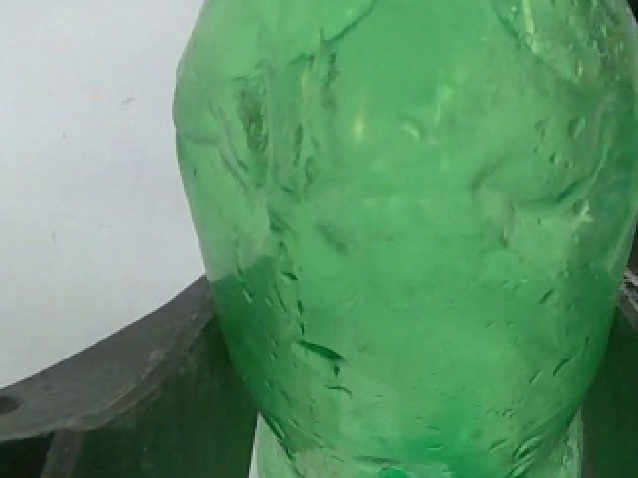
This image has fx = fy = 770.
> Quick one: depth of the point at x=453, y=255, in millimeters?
84
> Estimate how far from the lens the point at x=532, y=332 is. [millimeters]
95
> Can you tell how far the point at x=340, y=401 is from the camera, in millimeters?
102
